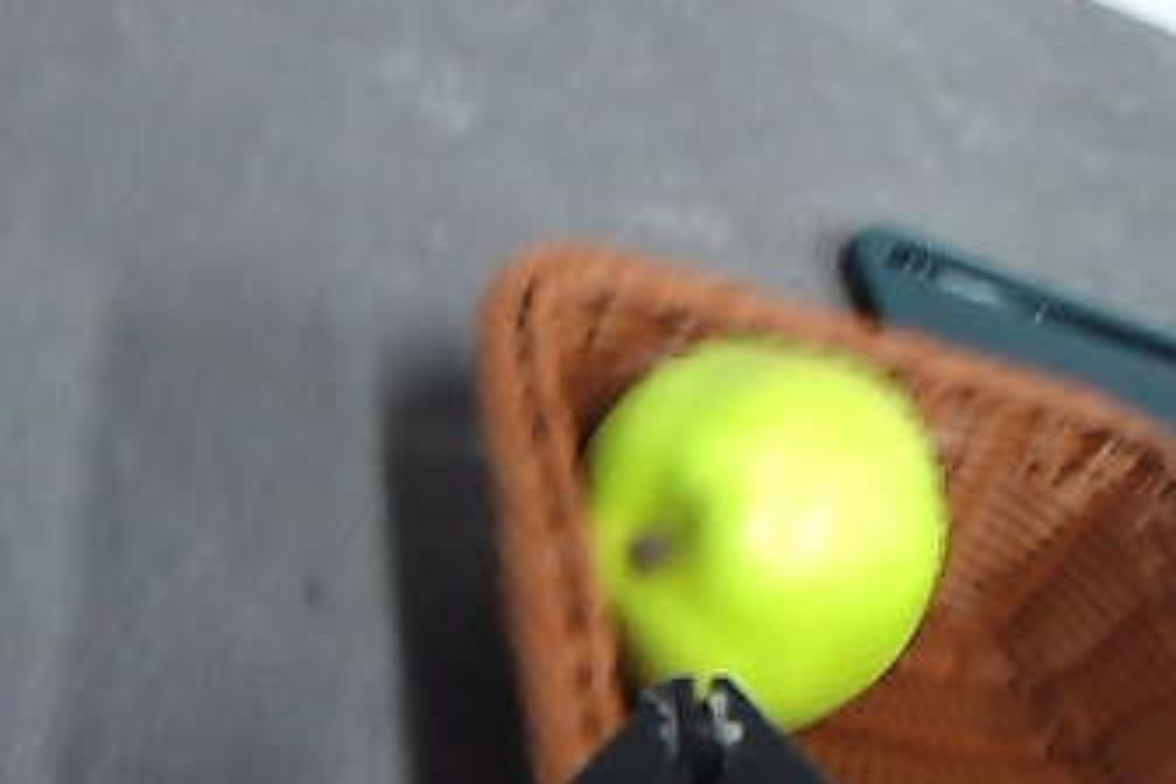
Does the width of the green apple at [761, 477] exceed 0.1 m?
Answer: No
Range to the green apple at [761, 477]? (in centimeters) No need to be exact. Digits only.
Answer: 28
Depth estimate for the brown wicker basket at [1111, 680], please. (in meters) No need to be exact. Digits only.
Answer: 0.38
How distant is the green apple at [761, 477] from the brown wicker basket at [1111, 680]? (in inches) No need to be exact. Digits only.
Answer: 6
